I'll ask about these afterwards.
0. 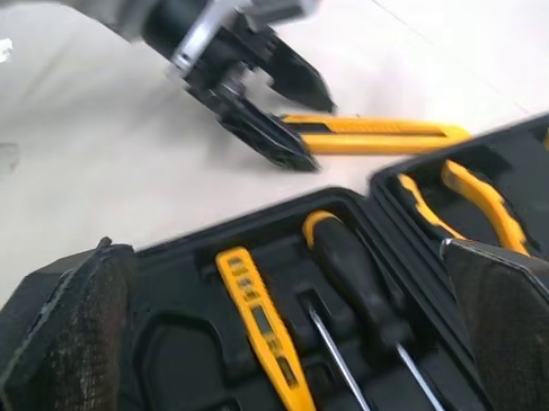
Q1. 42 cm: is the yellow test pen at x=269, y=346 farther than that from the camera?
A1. nope

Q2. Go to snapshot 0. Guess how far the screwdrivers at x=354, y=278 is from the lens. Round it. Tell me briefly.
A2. About 22 cm from the camera.

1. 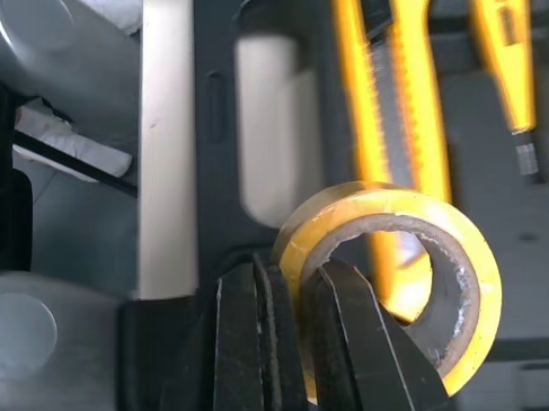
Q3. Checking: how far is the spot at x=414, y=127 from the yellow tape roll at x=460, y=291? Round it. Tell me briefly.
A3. Around 7 cm.

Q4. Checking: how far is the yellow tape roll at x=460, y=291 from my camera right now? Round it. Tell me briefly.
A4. 9 cm or so.

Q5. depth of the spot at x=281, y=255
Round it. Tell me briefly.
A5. Around 9 cm.

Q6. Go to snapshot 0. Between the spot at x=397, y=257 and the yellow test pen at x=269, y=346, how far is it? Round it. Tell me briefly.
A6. Approximately 8 cm.

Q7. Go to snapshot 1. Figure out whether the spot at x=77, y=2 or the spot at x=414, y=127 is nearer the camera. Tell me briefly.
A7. The nearer one is the spot at x=414, y=127.

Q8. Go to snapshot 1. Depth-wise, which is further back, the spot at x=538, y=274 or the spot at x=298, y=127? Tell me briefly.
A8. Probably the spot at x=298, y=127.

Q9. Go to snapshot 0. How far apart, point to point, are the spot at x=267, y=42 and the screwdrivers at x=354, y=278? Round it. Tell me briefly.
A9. Close to 17 cm.

